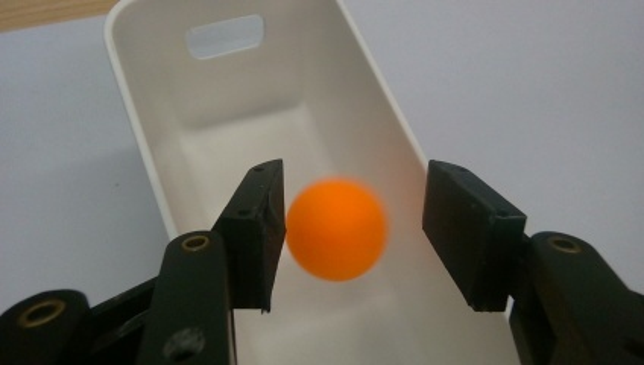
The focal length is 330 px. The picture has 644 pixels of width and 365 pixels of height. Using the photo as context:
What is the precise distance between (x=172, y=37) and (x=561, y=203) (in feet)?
0.924

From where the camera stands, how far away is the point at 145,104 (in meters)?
0.174

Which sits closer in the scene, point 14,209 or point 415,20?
point 14,209

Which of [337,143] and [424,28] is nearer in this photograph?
[337,143]

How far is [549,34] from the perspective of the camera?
0.298 metres

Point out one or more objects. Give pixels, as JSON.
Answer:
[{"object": "orange ball", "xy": [337, 228]}]

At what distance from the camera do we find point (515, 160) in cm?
25.0

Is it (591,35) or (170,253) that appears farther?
(591,35)

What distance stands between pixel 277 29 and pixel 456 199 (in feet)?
0.510

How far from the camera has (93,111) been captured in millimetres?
230

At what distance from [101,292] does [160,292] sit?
179 millimetres

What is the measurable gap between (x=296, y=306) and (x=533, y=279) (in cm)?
16.0

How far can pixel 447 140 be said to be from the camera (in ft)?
0.818

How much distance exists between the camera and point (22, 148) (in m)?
0.217

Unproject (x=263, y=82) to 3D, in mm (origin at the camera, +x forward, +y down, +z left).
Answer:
(224, -68, 40)

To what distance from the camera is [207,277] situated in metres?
0.061

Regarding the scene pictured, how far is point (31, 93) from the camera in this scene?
0.230 meters

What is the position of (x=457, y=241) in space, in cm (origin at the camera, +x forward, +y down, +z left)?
(8.7, 1.5, -3.6)
